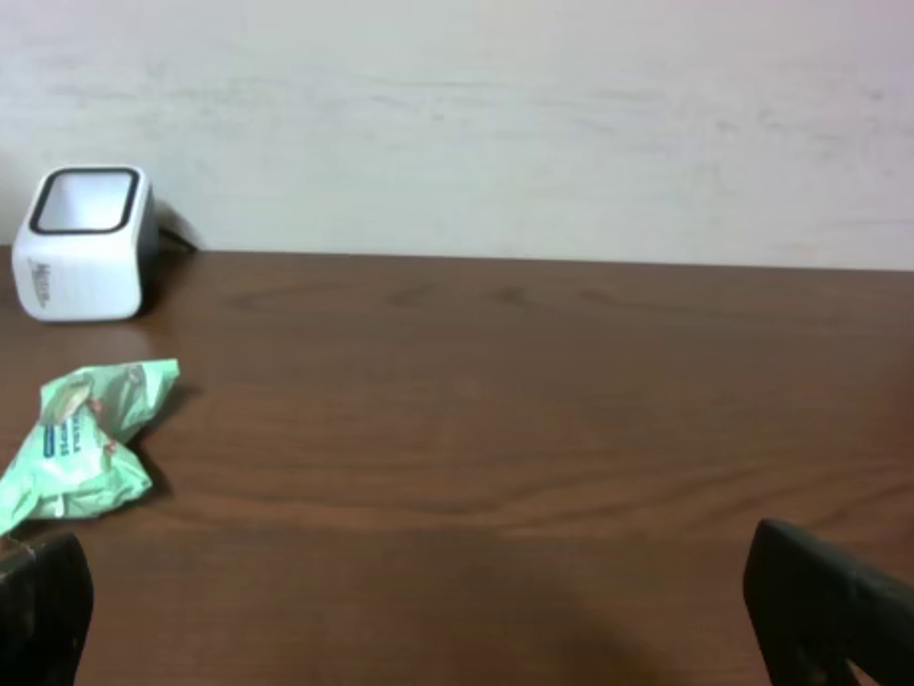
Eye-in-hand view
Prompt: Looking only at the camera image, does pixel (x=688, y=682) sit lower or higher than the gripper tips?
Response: lower

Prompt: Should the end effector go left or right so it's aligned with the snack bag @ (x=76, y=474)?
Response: left

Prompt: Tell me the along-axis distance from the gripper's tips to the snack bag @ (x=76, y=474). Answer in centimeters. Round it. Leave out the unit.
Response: 18

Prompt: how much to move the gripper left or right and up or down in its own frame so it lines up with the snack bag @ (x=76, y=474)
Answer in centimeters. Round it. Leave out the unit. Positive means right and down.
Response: [-16, 11]

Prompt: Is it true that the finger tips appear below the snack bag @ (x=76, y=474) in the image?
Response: yes

